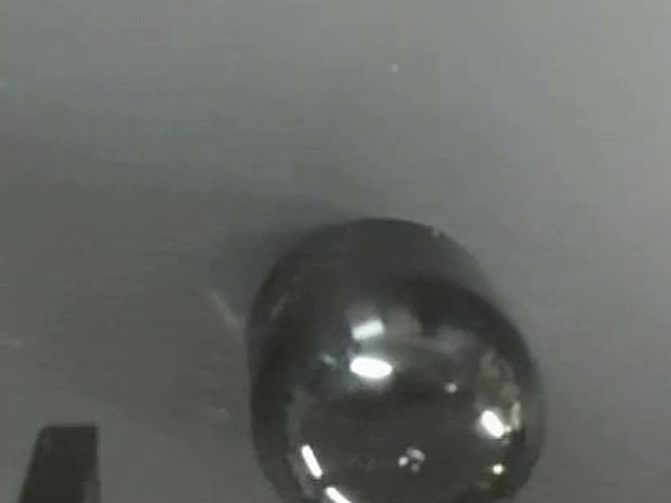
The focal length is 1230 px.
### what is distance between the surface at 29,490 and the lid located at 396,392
It's about 92 mm.

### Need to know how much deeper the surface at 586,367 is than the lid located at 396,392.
50 mm.

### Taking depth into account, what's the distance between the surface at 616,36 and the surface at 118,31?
roughly 93 mm

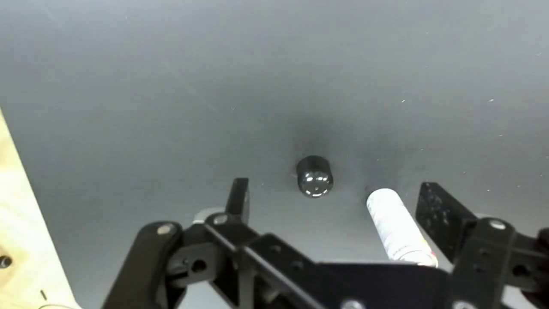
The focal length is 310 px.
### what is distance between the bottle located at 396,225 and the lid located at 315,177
It's about 124 mm.

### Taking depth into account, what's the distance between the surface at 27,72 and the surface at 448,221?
roughly 528 mm

